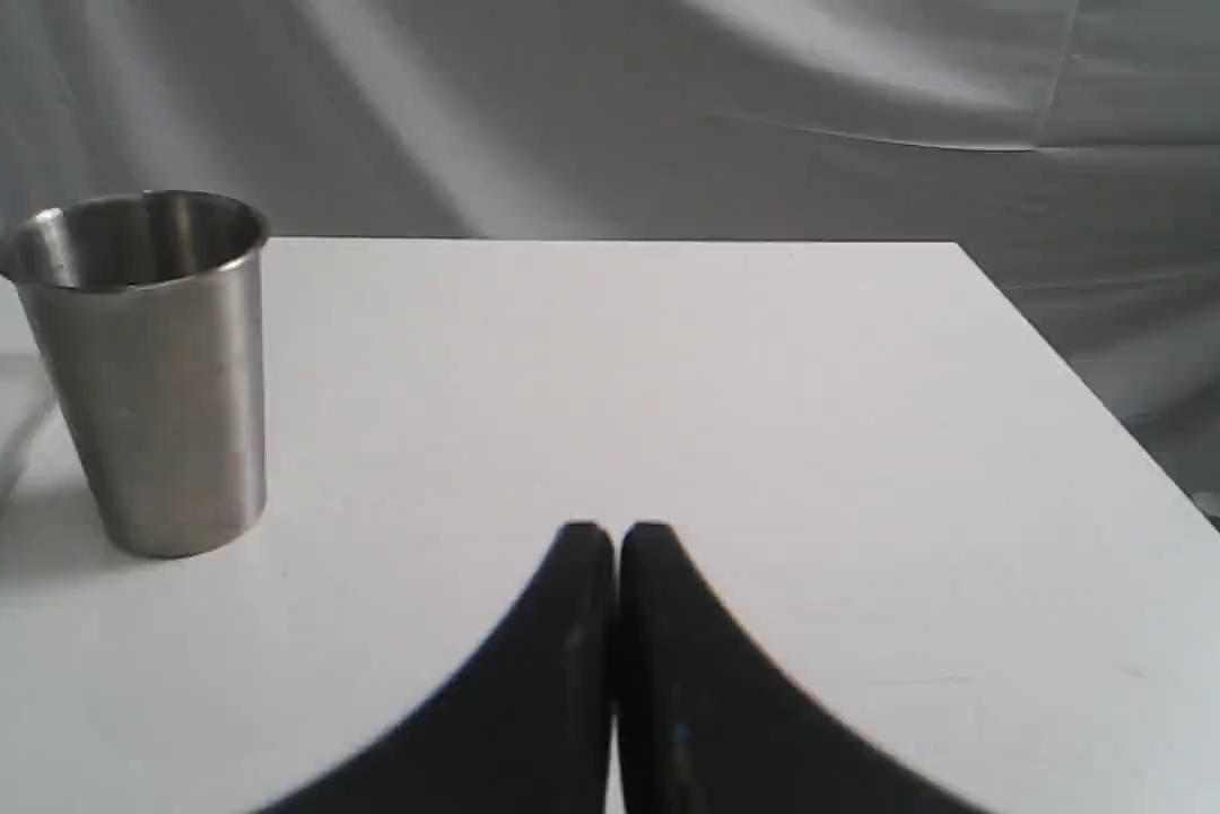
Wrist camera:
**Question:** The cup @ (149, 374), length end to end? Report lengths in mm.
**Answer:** It measures roughly 133mm.

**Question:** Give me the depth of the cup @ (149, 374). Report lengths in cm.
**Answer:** Estimated at 33.9cm.

